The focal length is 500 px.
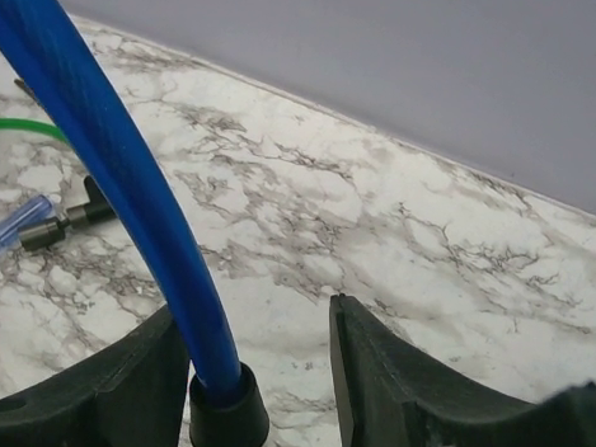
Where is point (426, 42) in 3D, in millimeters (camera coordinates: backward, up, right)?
(-501, 178, 126)

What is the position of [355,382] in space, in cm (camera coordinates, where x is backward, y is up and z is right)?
(-10.8, -3.5, 1.2)

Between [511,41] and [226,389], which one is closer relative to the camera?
[226,389]

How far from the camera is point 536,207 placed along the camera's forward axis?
54.4 cm

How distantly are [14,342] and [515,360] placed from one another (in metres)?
0.471

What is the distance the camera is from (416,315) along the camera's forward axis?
47.6 centimetres

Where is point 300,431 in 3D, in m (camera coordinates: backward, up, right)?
(-0.419, -0.178, 0.002)

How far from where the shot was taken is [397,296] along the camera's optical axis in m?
0.488

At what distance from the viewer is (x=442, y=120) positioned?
56.0 centimetres

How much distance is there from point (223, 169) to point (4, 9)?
0.508m

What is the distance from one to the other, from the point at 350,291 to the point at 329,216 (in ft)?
0.299

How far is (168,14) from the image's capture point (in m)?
0.661

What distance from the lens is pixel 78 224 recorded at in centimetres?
51.5

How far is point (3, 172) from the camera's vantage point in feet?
1.908

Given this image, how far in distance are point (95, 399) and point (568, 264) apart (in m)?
0.526

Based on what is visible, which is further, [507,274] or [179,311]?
[507,274]

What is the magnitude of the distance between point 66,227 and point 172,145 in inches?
6.14

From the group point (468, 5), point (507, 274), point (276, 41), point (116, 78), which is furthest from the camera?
point (116, 78)

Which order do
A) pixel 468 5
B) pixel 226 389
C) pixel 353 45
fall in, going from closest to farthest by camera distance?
pixel 226 389 < pixel 468 5 < pixel 353 45

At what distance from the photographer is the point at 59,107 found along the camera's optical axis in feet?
0.272

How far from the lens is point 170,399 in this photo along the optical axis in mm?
115

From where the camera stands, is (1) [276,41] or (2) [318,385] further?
(1) [276,41]

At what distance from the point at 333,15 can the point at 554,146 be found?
26.4cm
